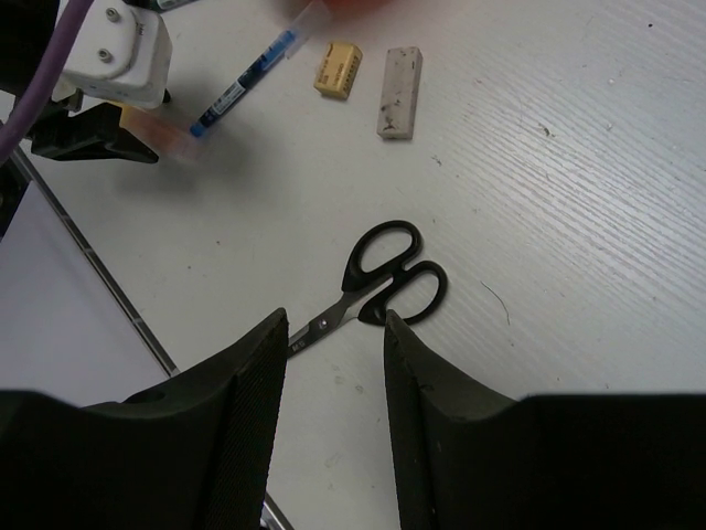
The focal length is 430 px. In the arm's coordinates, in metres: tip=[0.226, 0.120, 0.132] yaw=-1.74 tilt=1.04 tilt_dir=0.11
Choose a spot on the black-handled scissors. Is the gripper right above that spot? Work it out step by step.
Black-handled scissors: at (375, 282)
Where the gripper would land: (427, 317)
Offset right in the picture ≈ -0.033 m
Offset up in the picture ≈ 0.022 m
Picture right, in the arm's axes = (cos(yaw), sin(yaw)) = (cos(-1.74), sin(-1.74)) = (-0.168, -0.986)
Picture up, in the arm's axes = (-sin(yaw), cos(yaw)) = (0.986, -0.168)
Move = offset right × picture right + offset up × picture up = -0.033 × (-0.168, -0.986) + 0.022 × (0.986, -0.168) = (0.027, 0.029) m
New position = tip + move = (0.226, 0.120) + (0.027, 0.029) = (0.253, 0.149) m
Distance to move = √(0.027² + 0.029²) = 0.040 m
Lined up (within 0.02 m)? 0.040 ≥ 0.02, so no
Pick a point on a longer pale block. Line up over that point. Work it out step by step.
Longer pale block: at (400, 77)
Where the gripper would land: (427, 317)
Offset right in the picture ≈ -0.013 m
Offset up in the picture ≈ 0.146 m
Picture right, in the arm's axes = (cos(yaw), sin(yaw)) = (cos(-1.74), sin(-1.74)) = (-0.168, -0.986)
Picture up, in the arm's axes = (-sin(yaw), cos(yaw)) = (0.986, -0.168)
Move = offset right × picture right + offset up × picture up = -0.013 × (-0.168, -0.986) + 0.146 × (0.986, -0.168) = (0.146, -0.012) m
New position = tip + move = (0.226, 0.120) + (0.146, -0.012) = (0.372, 0.108) m
Distance to move = √(0.146² + (-0.012)²) = 0.146 m
Lined up already (within 0.02 m)? 0.146 ≥ 0.02, so no
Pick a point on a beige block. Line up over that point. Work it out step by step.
Beige block: at (340, 69)
Where the gripper would land: (427, 317)
Offset right in the picture ≈ -0.054 m
Offset up in the picture ≈ 0.161 m
Picture right, in the arm's axes = (cos(yaw), sin(yaw)) = (cos(-1.74), sin(-1.74)) = (-0.168, -0.986)
Picture up, in the arm's axes = (-sin(yaw), cos(yaw)) = (0.986, -0.168)
Move = offset right × picture right + offset up × picture up = -0.054 × (-0.168, -0.986) + 0.161 × (0.986, -0.168) = (0.168, 0.026) m
New position = tip + move = (0.226, 0.120) + (0.168, 0.026) = (0.394, 0.146) m
Distance to move = √(0.168² + 0.026²) = 0.170 m
Lined up already (within 0.02 m)? 0.170 ≥ 0.02, so no
